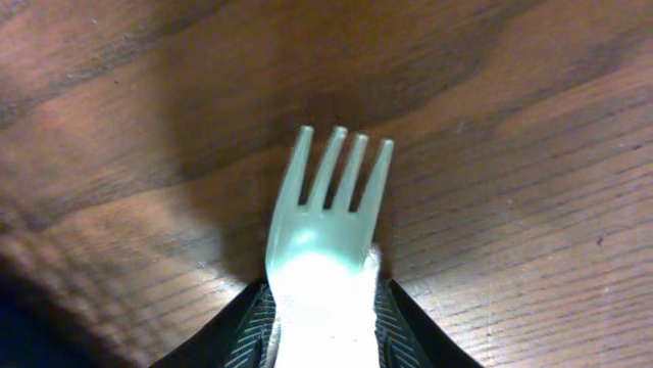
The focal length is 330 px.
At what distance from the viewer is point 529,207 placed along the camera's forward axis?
84 mm

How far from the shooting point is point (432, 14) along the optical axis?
2.64 inches

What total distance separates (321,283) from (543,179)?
0.062 metres

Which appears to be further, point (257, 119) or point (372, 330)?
point (372, 330)

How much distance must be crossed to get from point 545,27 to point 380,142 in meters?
0.041

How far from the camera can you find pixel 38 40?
0.070m

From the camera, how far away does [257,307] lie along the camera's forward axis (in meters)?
0.083

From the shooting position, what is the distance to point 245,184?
0.272ft

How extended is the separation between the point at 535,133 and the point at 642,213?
0.127 feet

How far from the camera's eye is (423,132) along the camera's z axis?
0.077m

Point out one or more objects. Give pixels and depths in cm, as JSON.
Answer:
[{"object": "white fork", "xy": [327, 221], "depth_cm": 8.3}]

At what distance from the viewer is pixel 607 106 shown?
0.242ft

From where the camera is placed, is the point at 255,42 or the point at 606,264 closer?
the point at 255,42

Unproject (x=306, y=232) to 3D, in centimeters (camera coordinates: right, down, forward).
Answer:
(-0.4, 1.3, 8.4)

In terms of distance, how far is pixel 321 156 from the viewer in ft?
0.258

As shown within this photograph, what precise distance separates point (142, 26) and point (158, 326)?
0.086 metres

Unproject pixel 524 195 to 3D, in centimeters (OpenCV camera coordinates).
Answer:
(5.1, 0.3, 8.3)
